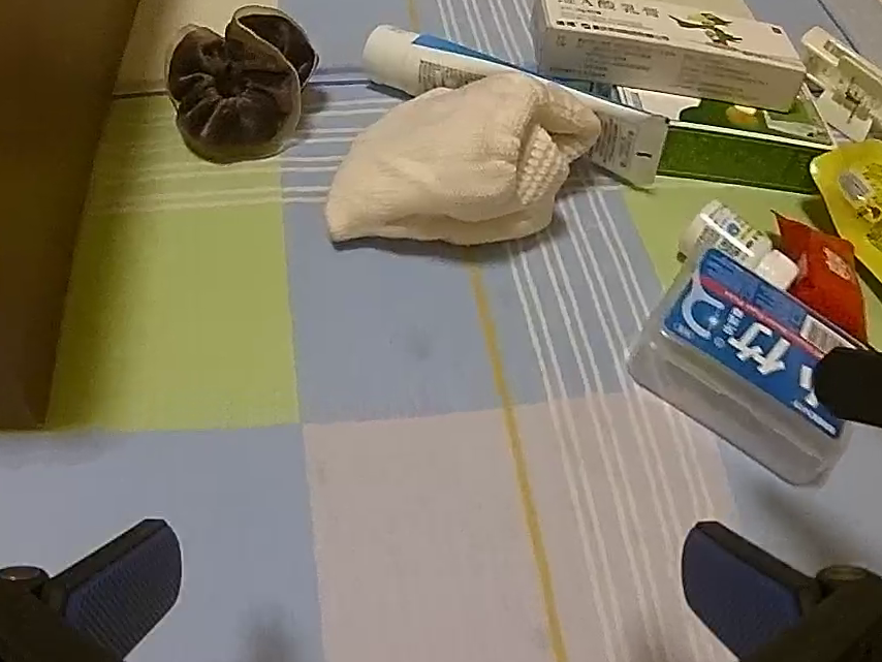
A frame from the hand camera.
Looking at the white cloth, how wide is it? Close to 0.056 m.
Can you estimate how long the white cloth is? It measures roughly 0.083 m.
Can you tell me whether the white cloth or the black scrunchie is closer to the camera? The white cloth, by the look of it.
